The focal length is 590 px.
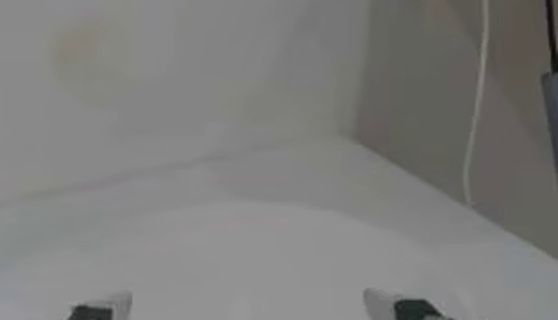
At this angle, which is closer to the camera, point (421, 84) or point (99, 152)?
point (99, 152)

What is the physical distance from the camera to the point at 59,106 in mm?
588

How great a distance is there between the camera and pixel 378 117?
725 millimetres

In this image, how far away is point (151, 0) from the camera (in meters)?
0.59

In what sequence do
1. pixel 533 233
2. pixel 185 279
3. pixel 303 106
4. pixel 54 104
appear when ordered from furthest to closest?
pixel 533 233 > pixel 303 106 > pixel 54 104 > pixel 185 279

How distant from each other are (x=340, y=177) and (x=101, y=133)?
25.3 cm

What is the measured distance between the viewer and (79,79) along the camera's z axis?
0.59 metres

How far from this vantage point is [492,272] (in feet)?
1.32

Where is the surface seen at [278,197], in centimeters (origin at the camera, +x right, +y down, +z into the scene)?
(-0.2, 3.4, 54.2)

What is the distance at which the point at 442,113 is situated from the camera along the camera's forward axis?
75.5 cm

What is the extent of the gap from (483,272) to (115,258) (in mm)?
255

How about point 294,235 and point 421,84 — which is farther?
point 421,84

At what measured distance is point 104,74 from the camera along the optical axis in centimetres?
59.6

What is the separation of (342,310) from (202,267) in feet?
0.35

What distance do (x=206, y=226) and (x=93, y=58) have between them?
0.25m

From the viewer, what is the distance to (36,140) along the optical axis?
1.933 feet

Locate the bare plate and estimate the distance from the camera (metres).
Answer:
(236, 249), 0.432 metres

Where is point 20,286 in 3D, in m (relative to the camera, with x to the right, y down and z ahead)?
(-0.178, 0.088, 0.389)
